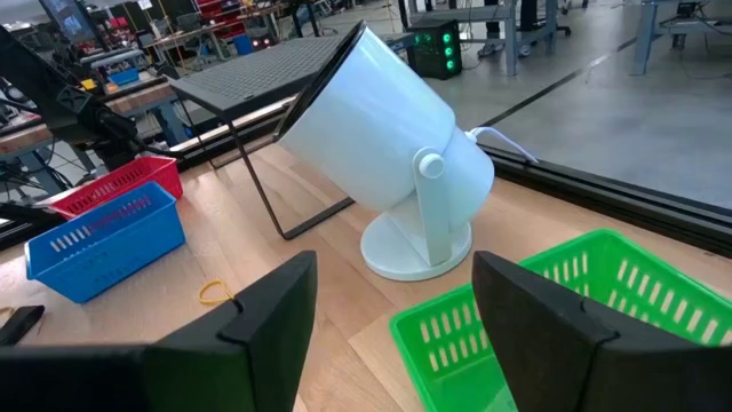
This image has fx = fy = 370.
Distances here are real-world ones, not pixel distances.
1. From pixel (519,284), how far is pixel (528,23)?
I get 374.5 cm.
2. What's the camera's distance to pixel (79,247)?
46.3 cm from the camera.
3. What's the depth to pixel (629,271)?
Somewhere near 22.1 cm.
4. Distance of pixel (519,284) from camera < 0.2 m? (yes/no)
yes
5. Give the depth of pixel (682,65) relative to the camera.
I'd estimate 237.8 cm.
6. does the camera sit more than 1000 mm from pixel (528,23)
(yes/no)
yes
